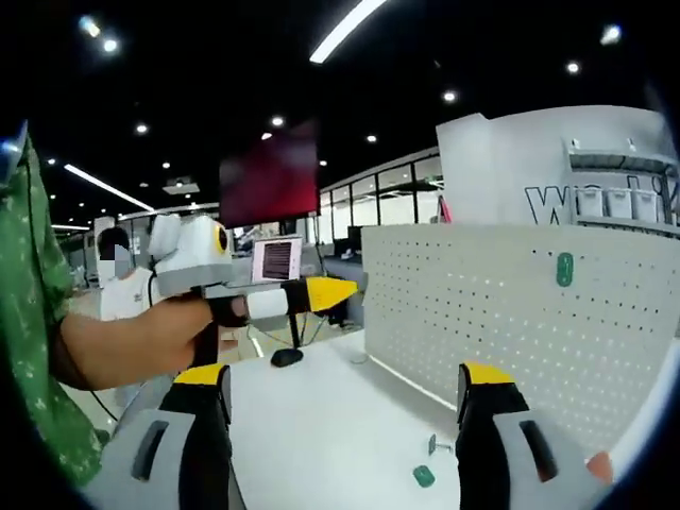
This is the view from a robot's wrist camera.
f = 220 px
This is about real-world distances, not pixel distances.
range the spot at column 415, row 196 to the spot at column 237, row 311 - 409.8 cm
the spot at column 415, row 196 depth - 380.3 cm
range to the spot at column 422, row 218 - 376.6 cm
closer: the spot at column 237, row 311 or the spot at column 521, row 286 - the spot at column 237, row 311
